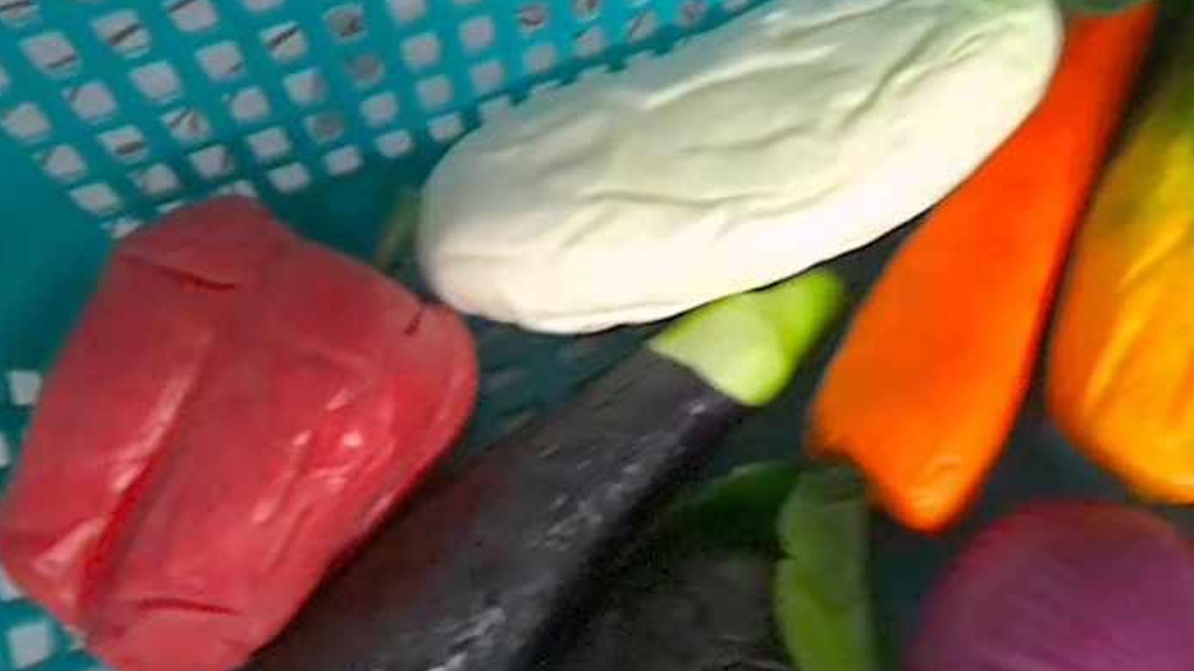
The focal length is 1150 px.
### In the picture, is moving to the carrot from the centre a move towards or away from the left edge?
away from

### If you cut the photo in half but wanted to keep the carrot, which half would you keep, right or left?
right

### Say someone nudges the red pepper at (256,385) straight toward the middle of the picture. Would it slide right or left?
right

